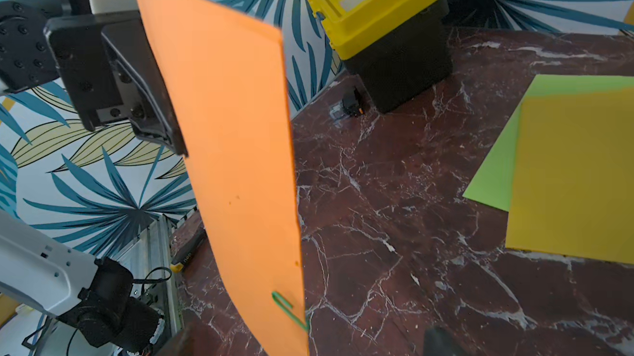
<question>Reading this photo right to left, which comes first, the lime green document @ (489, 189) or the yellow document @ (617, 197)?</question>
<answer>The yellow document.</answer>
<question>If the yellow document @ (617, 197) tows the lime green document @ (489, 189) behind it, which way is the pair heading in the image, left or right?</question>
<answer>Right.</answer>
